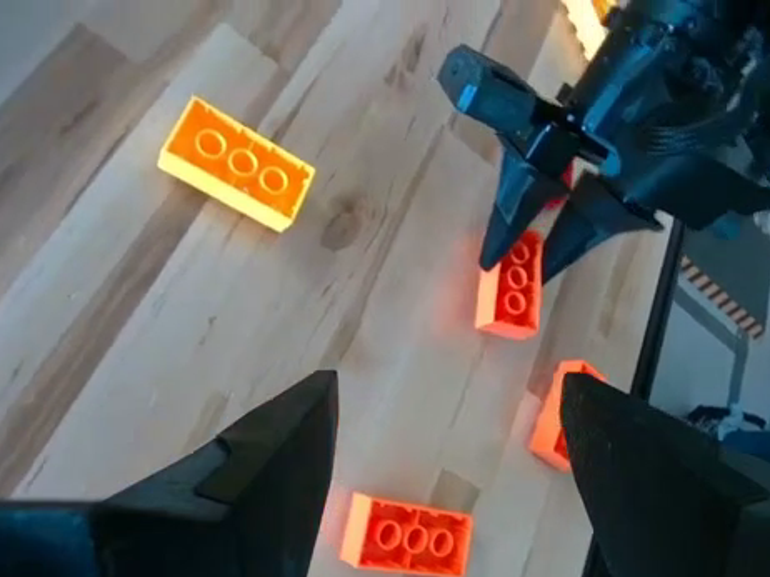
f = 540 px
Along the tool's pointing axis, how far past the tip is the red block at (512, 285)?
The red block at (512, 285) is 21 cm ahead.

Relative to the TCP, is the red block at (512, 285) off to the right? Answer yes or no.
Yes.

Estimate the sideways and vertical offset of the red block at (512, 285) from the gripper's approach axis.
Shift 5 cm right and 4 cm down.

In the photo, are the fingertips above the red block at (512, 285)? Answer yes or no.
No.

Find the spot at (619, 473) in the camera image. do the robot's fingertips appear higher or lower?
The robot's fingertips are higher in the camera image.

